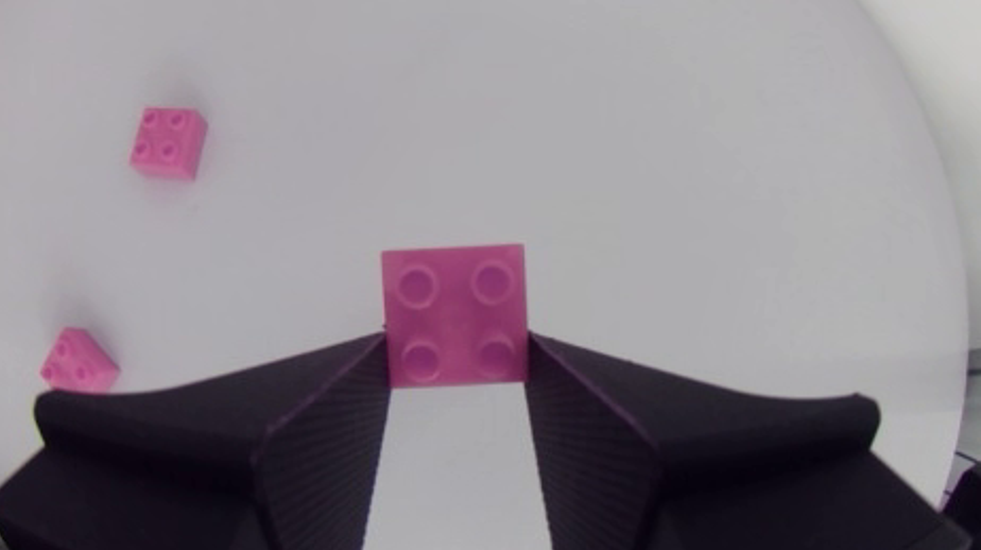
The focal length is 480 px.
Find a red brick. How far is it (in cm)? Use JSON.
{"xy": [451, 311], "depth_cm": 9.7}
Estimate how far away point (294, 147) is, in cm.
22.6
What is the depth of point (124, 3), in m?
0.230
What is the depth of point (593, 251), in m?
0.239
